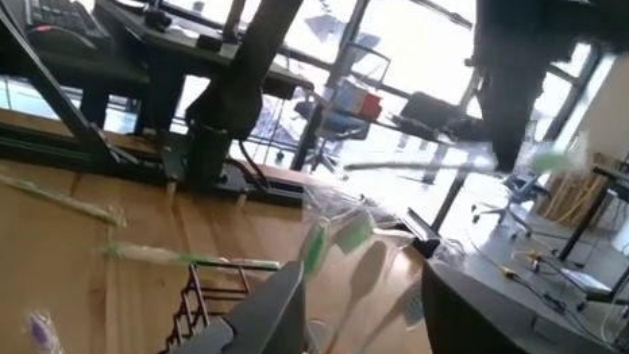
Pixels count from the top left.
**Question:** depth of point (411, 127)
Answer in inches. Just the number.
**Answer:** 109.1

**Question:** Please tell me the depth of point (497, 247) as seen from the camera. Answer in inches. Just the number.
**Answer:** 140.4

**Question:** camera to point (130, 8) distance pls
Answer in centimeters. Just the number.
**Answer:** 110.3

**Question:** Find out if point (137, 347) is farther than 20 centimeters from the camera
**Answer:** Yes

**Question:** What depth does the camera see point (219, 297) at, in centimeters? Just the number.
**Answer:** 44.2

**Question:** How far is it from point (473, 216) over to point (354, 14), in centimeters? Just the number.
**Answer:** 208.5

